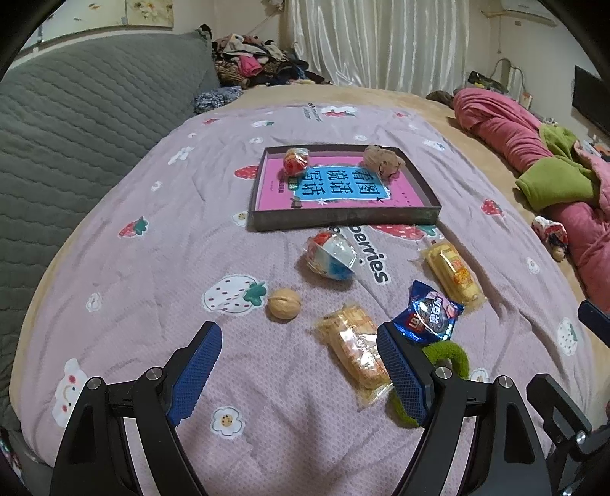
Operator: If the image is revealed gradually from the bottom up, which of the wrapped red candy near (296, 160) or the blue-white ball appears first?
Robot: the blue-white ball
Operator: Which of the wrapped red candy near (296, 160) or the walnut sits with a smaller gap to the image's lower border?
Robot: the walnut
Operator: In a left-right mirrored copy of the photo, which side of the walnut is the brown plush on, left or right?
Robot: left
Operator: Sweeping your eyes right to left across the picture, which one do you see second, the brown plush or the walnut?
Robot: the walnut
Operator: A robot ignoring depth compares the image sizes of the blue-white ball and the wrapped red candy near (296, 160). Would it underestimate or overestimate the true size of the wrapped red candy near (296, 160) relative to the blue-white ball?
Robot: underestimate
